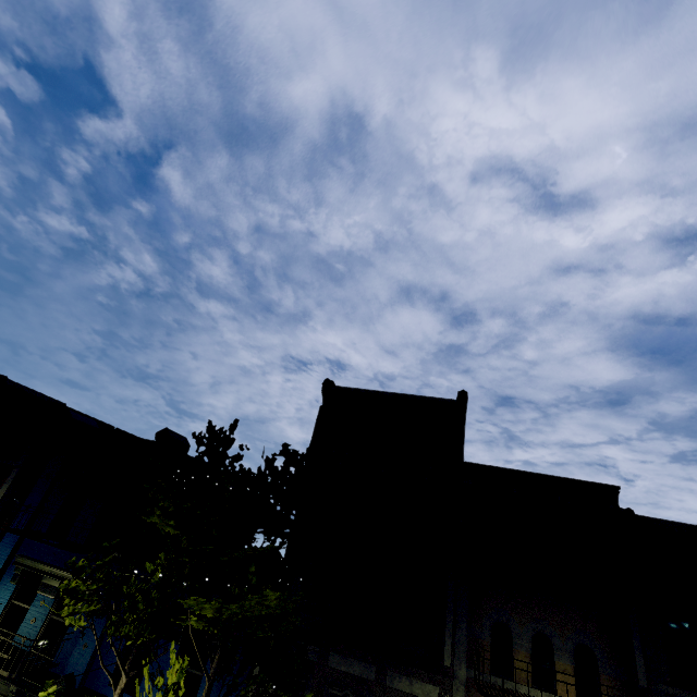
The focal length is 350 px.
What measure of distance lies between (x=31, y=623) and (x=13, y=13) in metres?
124

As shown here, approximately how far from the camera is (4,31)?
78312 millimetres

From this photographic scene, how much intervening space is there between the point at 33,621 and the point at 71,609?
30.2 feet

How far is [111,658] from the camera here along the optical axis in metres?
10.5

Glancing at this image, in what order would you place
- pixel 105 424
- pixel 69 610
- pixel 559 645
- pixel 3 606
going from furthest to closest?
1. pixel 105 424
2. pixel 3 606
3. pixel 559 645
4. pixel 69 610

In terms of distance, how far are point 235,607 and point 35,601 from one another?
1026 cm

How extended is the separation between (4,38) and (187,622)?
128 m

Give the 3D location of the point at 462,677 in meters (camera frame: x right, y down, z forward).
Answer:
(2.90, 8.40, 8.88)

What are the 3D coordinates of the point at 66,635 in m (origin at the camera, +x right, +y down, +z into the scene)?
(-8.90, 9.08, 11.02)

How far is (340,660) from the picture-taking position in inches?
374

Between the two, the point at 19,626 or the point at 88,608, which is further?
the point at 19,626

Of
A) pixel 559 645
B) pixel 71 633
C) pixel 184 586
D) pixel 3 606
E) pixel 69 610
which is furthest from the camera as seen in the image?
pixel 3 606

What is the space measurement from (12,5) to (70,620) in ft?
416

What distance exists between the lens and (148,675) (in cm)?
713

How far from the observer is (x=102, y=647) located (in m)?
10.7

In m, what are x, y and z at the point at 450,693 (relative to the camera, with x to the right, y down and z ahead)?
(2.55, 8.63, 8.73)

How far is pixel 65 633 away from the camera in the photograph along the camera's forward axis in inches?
426

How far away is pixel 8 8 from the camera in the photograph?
76.7 m

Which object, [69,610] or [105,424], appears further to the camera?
[105,424]

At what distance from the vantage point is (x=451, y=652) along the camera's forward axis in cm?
910

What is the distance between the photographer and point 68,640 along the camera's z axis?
1094 centimetres

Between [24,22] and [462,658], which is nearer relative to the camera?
[462,658]

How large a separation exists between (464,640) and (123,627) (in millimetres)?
8173
